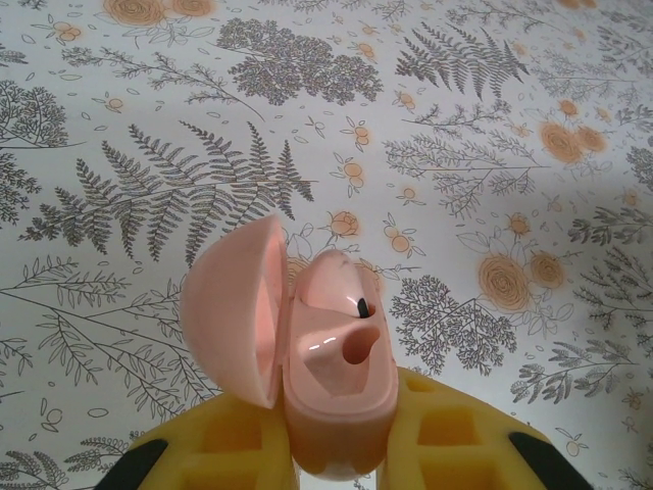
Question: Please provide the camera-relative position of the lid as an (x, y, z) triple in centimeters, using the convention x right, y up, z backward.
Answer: (-1.5, -0.7, -6.4)

